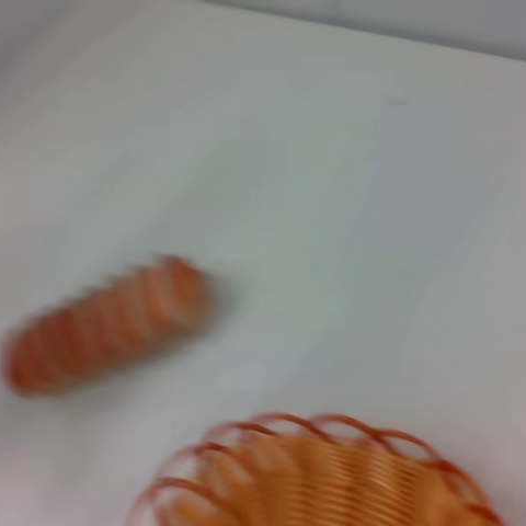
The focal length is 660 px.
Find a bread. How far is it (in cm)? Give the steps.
Location: (103, 326)
Edges: (4, 376), (208, 281)
Size in the image = sqrt((208 - 4)^2 + (376 - 281)^2) = 225 px
Actual size: about 14.2 cm
Depth = focal length * actual size / size in the image = 660 * 14.2 / 225 = 41.7 cm
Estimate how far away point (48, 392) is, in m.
0.441
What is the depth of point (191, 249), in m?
0.472
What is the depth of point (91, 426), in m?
0.421
